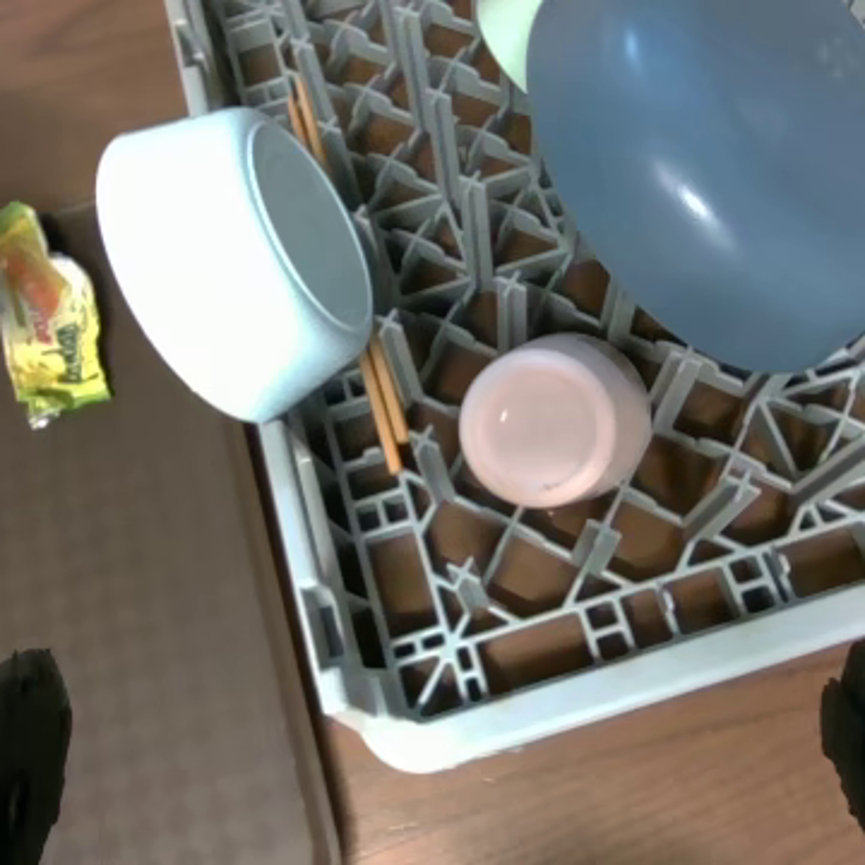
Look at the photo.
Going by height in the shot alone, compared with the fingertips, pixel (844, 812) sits lower.
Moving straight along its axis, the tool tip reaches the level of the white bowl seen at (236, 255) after 17.9 cm.
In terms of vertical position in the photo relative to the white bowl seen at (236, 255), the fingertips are further down.
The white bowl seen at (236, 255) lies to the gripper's left.
